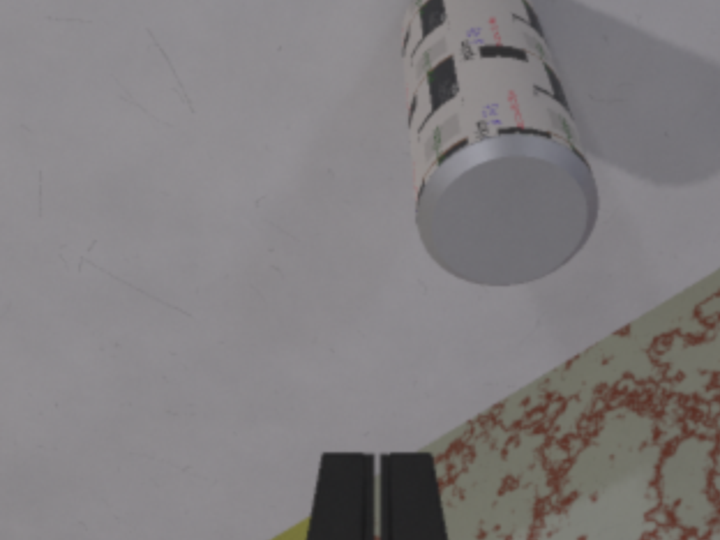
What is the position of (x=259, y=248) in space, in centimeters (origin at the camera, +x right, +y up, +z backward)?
(-4.7, 1.0, -44.6)

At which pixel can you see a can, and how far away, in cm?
(492,132), 26.4 cm

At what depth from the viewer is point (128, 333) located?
478 mm

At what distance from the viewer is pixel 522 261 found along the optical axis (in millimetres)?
283

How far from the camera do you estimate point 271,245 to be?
445 mm

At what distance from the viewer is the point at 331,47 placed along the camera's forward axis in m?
0.385

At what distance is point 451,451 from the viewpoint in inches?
33.62

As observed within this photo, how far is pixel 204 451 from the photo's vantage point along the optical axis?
0.533 metres

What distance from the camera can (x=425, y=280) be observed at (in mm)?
458

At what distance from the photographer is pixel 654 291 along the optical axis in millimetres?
462
